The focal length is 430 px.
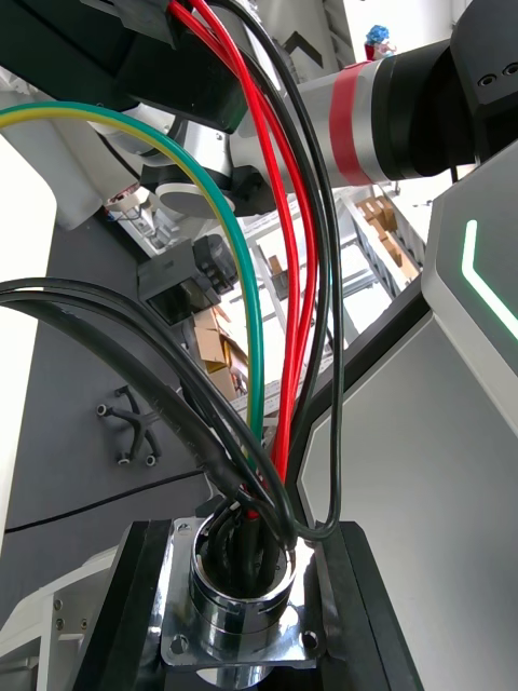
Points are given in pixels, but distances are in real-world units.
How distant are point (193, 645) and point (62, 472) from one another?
154.6cm

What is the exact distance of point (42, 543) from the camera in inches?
49.56

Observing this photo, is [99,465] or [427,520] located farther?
[99,465]

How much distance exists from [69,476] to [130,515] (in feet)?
1.175

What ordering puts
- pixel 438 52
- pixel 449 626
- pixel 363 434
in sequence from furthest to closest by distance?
pixel 438 52 → pixel 363 434 → pixel 449 626

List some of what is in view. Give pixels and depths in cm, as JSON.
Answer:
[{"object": "round socket", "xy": [244, 605], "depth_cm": 8.0}]

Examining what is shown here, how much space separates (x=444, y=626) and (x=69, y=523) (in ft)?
4.960

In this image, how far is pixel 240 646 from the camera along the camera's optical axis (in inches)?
3.07

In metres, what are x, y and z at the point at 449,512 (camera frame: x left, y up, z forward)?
(-0.067, -0.059, 0.146)

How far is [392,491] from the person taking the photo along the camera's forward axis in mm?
160

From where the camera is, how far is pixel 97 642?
73 millimetres

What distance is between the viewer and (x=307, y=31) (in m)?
2.499

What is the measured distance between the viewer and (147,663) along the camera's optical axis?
0.072 m

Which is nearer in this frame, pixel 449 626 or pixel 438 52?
pixel 449 626

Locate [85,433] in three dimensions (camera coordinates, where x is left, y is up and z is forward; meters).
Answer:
(0.652, -0.345, 1.623)

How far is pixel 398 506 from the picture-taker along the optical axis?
0.515 ft

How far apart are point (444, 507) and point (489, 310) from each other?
7.1 centimetres

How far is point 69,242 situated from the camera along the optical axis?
2019mm
